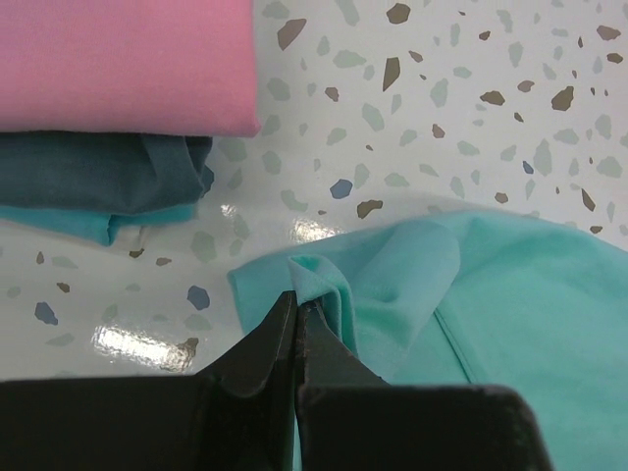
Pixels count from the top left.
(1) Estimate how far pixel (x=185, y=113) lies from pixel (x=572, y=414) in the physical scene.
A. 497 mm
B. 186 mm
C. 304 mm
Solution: C
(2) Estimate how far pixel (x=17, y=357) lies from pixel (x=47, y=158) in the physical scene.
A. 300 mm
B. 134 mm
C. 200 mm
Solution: B
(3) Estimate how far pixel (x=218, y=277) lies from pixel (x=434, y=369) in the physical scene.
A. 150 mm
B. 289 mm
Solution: A
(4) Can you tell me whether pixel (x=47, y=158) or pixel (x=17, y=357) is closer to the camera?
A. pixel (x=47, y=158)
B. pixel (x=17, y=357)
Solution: A
